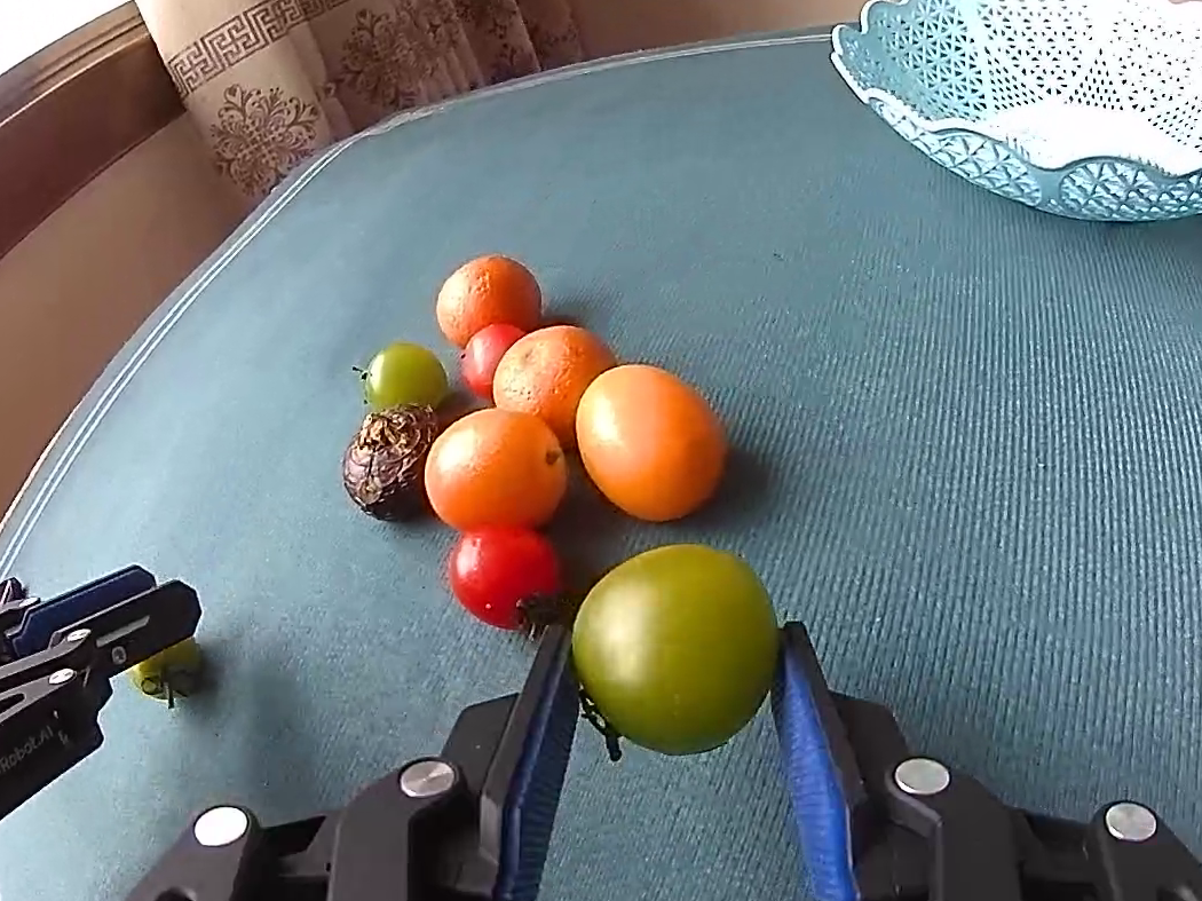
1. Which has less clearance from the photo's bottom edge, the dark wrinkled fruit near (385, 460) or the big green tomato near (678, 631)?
The big green tomato.
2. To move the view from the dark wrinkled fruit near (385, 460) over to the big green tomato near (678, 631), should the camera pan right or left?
Right.
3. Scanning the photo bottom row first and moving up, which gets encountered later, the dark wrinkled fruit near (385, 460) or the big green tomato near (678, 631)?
The dark wrinkled fruit.
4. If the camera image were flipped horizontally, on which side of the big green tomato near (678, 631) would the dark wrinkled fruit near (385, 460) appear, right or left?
Right.
